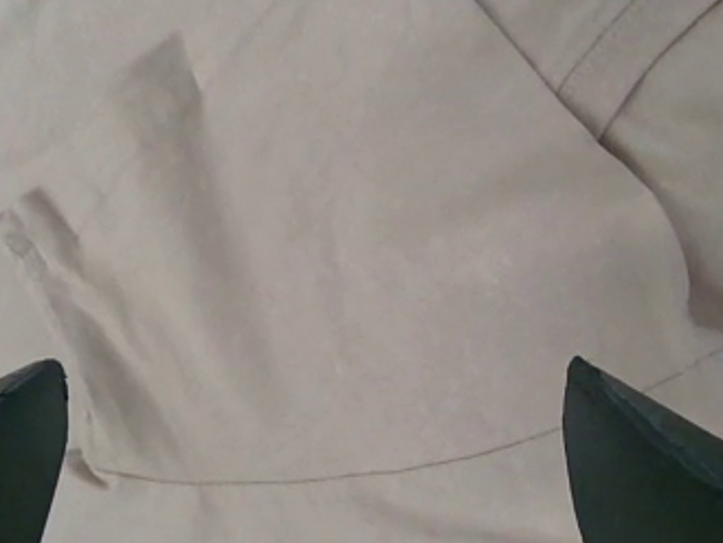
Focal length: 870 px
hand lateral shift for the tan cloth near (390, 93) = 20 millimetres to the right
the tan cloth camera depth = 267 millimetres
